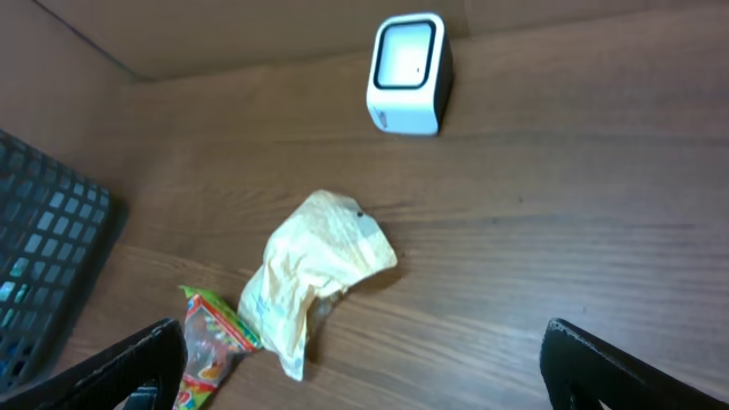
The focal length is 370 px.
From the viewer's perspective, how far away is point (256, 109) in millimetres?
652

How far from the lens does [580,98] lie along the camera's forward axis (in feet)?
1.347

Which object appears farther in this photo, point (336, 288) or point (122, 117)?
point (122, 117)

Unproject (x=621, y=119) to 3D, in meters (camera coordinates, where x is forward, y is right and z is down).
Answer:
(0.383, 0.273, -0.088)

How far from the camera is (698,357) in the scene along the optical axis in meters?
0.286

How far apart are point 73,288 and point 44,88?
1.819ft

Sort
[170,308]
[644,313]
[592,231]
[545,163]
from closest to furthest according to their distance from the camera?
1. [644,313]
2. [592,231]
3. [545,163]
4. [170,308]

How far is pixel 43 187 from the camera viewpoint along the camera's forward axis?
54.7 centimetres

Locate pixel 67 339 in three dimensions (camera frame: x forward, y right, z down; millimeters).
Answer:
(603, -484, 226)

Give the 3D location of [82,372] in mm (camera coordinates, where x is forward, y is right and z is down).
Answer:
(65, -49, 30)

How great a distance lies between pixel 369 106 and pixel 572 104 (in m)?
0.233

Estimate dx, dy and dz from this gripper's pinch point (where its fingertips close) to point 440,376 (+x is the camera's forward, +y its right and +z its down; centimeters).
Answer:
(26.2, 7.7, 13.3)

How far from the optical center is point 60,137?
0.901 metres

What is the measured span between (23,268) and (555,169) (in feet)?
2.374

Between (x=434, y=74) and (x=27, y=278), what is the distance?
642 millimetres

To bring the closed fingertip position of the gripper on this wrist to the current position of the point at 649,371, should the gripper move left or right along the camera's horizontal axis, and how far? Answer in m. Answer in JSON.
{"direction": "right", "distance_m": 0.052}

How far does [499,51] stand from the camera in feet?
1.585

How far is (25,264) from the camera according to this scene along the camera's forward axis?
1.753 ft

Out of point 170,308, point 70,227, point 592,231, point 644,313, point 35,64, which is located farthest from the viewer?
point 35,64

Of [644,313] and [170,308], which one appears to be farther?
[170,308]

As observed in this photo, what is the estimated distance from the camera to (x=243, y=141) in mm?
631

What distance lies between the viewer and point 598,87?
0.407 m

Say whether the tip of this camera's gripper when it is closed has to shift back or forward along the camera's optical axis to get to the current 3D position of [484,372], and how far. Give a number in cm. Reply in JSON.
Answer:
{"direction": "forward", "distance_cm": 24.7}

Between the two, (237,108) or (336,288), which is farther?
(237,108)

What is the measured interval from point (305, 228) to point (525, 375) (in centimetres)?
25.8

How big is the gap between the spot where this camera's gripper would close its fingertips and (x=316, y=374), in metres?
0.354

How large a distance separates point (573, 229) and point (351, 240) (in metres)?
0.222
